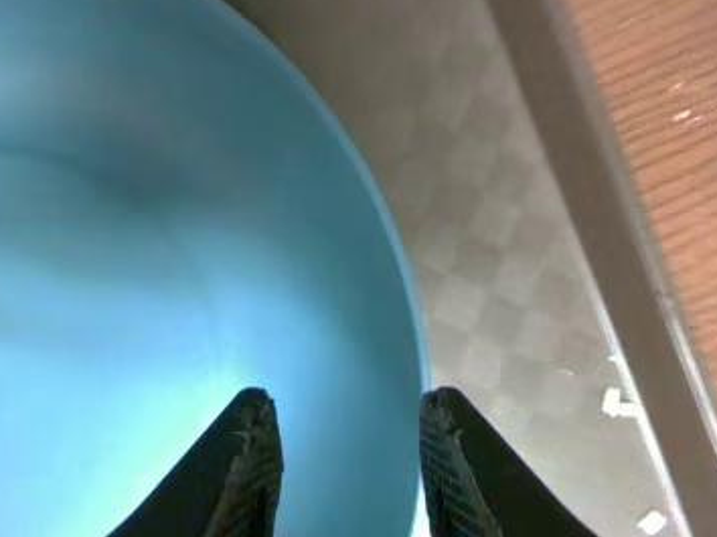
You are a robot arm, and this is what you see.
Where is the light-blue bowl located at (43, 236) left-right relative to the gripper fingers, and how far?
Around 7.4 cm to the left.
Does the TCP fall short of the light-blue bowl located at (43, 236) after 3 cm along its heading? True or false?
True
